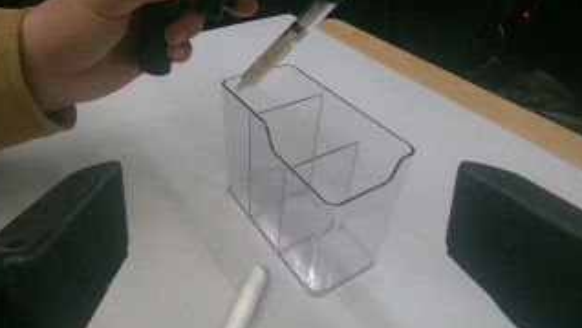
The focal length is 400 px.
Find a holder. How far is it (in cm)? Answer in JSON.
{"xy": [315, 202], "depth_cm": 21.7}
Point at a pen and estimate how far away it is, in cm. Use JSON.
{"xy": [297, 33], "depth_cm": 24.6}
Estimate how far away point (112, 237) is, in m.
0.090
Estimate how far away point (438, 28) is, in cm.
149.9
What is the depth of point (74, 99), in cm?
29.4
